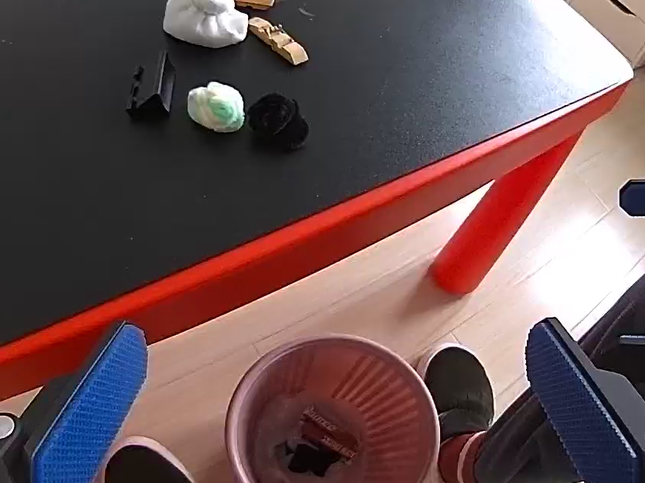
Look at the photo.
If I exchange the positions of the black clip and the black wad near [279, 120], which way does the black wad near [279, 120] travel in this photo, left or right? left
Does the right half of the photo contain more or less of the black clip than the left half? less
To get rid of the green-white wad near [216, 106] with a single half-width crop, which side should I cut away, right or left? left
